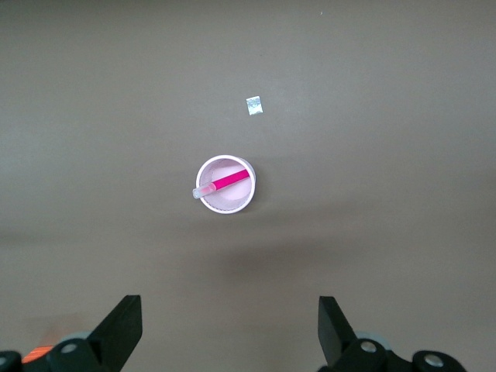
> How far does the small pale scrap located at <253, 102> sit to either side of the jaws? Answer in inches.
Right 0.6 inches.
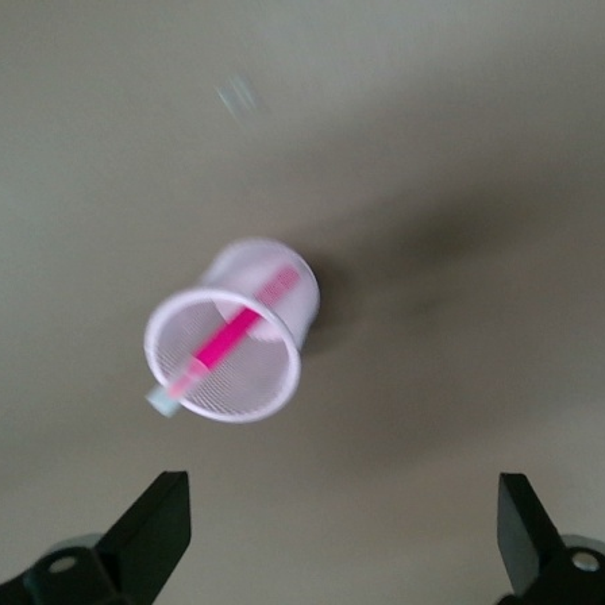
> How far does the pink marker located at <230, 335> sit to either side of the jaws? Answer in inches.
Left 3.4 inches.
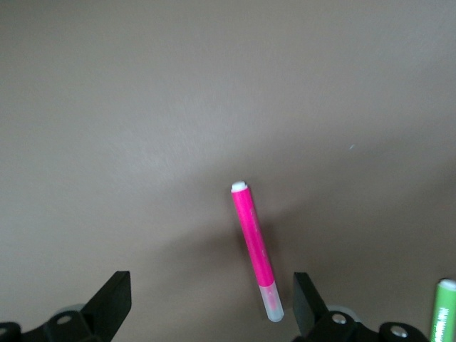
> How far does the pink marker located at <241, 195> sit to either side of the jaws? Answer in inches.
Right 0.8 inches.
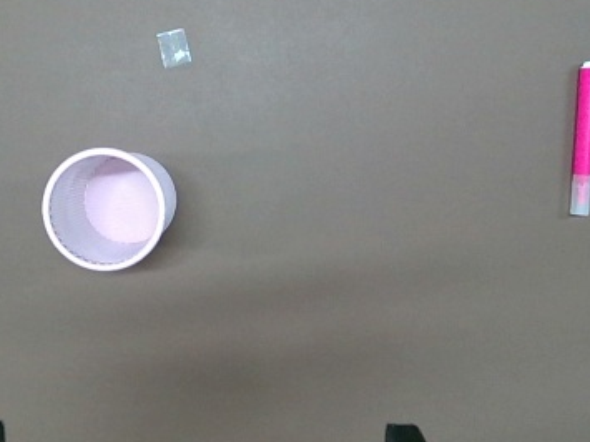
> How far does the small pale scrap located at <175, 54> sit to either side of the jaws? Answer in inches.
Left 1.7 inches.
